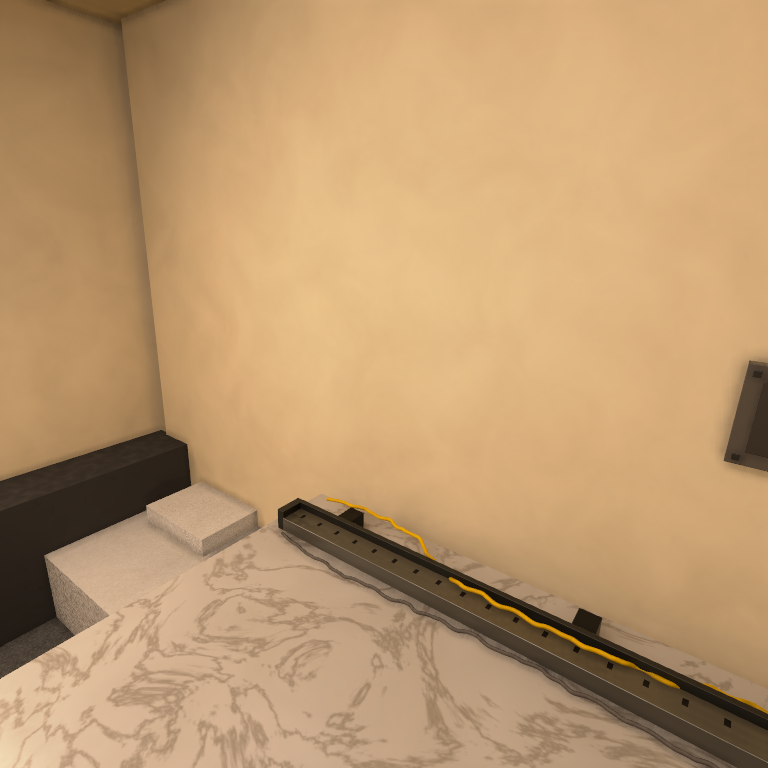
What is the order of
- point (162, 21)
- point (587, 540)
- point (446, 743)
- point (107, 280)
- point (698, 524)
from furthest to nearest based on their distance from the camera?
point (107, 280) > point (162, 21) > point (587, 540) > point (698, 524) > point (446, 743)

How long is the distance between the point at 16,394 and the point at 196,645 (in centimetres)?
163.4

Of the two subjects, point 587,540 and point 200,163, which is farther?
point 200,163

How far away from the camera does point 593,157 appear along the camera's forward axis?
1.222 m

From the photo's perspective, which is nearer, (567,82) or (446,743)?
(446,743)

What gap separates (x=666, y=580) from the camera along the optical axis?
1348 mm

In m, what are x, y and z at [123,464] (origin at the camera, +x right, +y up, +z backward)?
(-1.270, -0.392, -2.424)

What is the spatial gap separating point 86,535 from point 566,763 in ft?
7.210

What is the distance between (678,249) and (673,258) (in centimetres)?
2.2

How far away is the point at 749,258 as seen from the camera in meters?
1.088

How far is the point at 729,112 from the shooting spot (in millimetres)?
1052

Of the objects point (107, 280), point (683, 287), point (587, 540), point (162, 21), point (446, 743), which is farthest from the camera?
point (107, 280)

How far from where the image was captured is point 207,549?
2218 millimetres

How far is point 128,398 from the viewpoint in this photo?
2644mm

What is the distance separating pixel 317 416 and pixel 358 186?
0.888 m

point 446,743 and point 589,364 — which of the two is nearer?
point 446,743

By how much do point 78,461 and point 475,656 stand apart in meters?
2.120

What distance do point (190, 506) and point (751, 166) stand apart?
2.450 metres

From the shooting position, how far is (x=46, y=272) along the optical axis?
222.0cm

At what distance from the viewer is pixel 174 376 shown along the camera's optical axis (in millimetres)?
2591

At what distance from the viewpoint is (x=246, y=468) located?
94.30 inches

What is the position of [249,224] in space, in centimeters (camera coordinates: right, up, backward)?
(-54.0, 64.1, -199.8)

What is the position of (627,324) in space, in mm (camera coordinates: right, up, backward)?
(618, 151, -1261)
